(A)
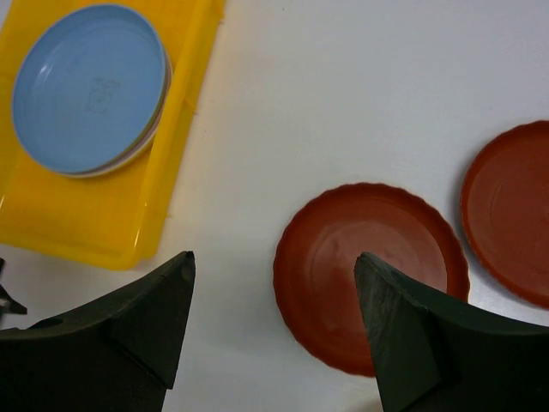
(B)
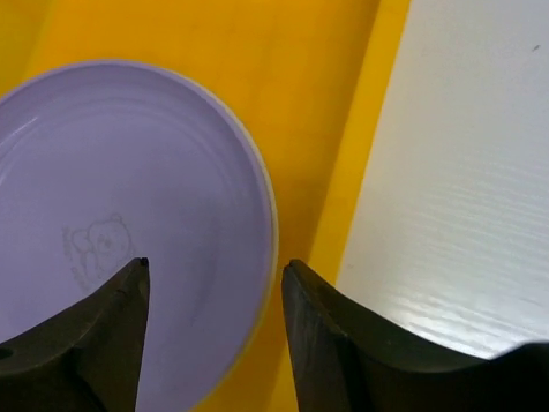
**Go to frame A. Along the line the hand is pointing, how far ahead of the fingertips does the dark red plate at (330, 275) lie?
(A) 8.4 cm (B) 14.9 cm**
A

